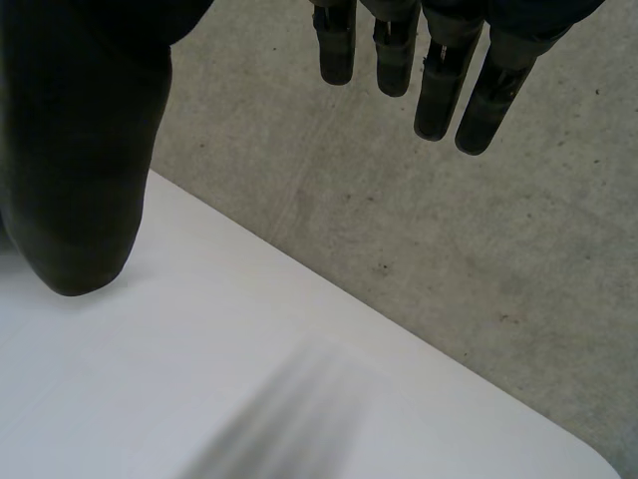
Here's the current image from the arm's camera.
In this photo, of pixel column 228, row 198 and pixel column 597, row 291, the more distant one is pixel column 228, row 198.
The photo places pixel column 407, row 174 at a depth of 24.9 in.
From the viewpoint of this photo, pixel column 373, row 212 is 26.2 in away.
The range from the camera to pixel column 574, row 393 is 23.5 in.
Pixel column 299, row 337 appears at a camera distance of 21.0 in.
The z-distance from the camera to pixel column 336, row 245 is 27.5 in.
